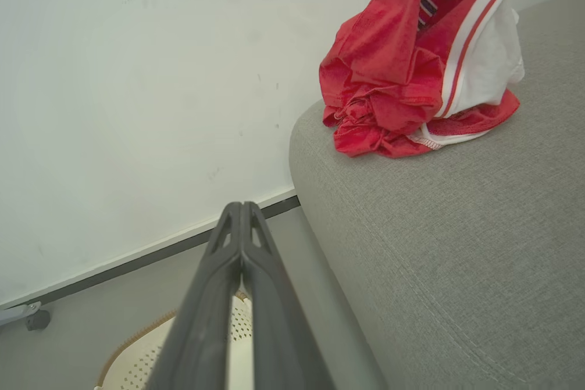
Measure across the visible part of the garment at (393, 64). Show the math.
Actual span ≈ 20.4 cm
Opposite edges: (319, 71), (520, 54)
Span in pixels = √((520 - 319)² + (71 - 54)²) = 202 px
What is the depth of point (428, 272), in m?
0.224
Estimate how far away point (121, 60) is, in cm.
56.4
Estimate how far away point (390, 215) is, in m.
0.271
